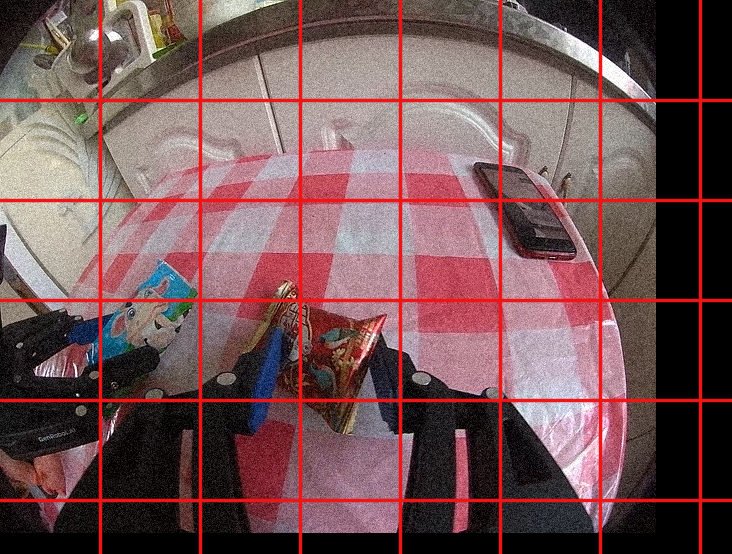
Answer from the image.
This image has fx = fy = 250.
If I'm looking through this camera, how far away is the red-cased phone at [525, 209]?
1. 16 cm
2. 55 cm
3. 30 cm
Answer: 1
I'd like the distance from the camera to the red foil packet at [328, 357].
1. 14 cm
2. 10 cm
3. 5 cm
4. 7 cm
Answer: 2
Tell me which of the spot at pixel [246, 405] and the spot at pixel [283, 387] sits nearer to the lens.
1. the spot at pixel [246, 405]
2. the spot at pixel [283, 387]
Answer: 1
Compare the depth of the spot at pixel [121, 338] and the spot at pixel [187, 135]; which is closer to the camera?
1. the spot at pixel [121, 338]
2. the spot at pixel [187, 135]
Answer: 1
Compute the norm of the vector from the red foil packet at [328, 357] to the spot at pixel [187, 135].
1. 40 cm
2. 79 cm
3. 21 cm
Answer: 1
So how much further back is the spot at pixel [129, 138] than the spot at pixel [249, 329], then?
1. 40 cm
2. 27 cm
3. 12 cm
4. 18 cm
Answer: 4
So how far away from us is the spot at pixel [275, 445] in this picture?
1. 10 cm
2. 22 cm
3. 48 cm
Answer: 1
